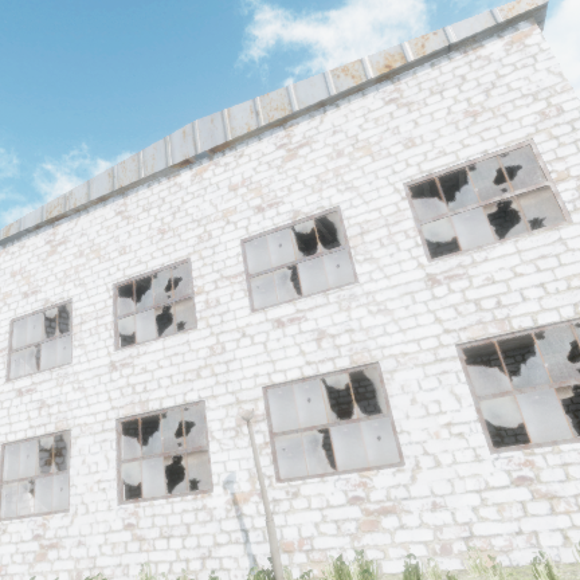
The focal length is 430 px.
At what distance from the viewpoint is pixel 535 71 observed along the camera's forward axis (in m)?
9.93

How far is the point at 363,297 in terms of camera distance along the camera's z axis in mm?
10165

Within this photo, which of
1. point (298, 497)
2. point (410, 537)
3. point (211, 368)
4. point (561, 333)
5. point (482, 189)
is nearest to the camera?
point (410, 537)

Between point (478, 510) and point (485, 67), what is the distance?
9.79 metres

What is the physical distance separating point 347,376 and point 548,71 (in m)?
11.0

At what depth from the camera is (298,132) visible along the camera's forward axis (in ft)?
39.1

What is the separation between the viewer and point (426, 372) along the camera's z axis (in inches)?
367

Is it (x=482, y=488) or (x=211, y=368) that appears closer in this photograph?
(x=482, y=488)

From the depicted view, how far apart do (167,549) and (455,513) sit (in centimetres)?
662

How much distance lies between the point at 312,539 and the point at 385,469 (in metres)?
2.16

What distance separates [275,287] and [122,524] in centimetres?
1255

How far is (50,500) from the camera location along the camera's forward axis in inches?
599

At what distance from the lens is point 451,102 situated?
10488mm

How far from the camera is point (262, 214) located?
11.7 metres

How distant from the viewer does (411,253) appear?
9995mm

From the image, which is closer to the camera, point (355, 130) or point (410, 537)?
point (410, 537)

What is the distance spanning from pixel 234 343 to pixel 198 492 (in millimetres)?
3613

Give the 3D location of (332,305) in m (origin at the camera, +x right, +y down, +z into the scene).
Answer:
(0.99, 0.33, 10.39)

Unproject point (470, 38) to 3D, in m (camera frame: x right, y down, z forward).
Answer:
(4.45, -6.27, 10.49)

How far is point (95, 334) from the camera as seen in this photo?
12848 millimetres

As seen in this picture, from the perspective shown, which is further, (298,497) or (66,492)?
(66,492)

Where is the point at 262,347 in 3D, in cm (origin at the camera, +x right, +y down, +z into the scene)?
(-71, 138, 1079)

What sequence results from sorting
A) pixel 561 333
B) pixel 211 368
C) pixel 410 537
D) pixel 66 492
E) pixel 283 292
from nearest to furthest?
pixel 410 537, pixel 211 368, pixel 561 333, pixel 66 492, pixel 283 292
